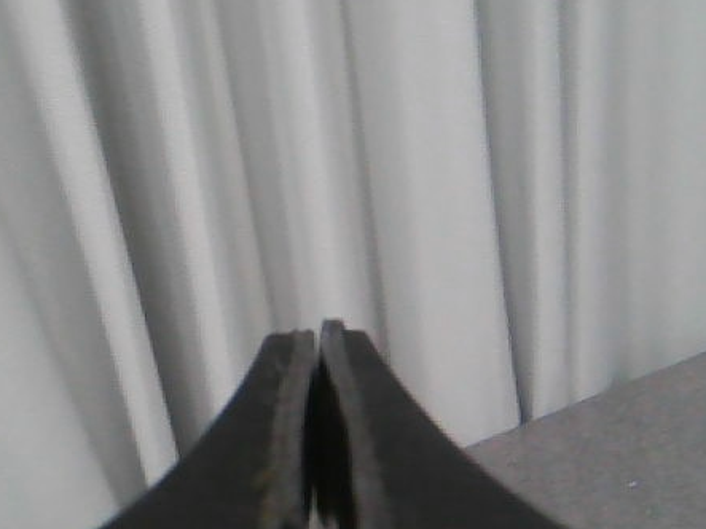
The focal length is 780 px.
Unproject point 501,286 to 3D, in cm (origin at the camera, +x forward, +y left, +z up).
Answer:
(70.5, -13.1, -1.8)

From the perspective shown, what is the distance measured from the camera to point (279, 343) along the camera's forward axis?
11.4 cm

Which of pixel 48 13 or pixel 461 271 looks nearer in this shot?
pixel 48 13

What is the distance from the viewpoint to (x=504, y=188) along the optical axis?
0.726 meters

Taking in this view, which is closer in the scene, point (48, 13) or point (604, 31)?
point (48, 13)

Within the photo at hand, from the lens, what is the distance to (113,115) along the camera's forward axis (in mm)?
566

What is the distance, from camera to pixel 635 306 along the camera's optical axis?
0.858 m

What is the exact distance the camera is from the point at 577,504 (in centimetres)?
61.7

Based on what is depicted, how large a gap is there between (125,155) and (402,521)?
547 millimetres

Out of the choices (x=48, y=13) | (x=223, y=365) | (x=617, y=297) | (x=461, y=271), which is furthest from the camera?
(x=617, y=297)

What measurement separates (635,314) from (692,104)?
226 mm

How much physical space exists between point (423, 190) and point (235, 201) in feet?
0.534

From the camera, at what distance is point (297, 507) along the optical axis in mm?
83

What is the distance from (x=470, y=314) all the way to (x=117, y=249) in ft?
1.035

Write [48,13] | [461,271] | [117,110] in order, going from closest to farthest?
[48,13] < [117,110] < [461,271]

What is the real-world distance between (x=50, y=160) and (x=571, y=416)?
1.643ft

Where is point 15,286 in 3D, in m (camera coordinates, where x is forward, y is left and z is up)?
(0.543, 0.237, -0.015)

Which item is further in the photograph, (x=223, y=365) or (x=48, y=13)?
(x=223, y=365)

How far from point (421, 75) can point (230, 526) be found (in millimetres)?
606

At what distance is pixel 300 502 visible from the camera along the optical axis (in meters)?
0.085

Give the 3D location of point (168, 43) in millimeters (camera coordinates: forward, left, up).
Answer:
(546, 133, 158)

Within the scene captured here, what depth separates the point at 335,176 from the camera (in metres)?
0.626

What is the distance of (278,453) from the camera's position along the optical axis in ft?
0.272
